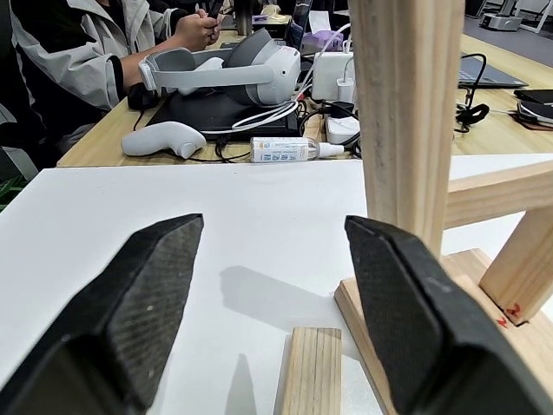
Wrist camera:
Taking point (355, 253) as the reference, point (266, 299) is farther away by 0.141 m.
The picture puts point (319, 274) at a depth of 0.250 m.
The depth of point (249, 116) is 0.459 m.
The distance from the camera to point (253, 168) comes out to 0.381 m.
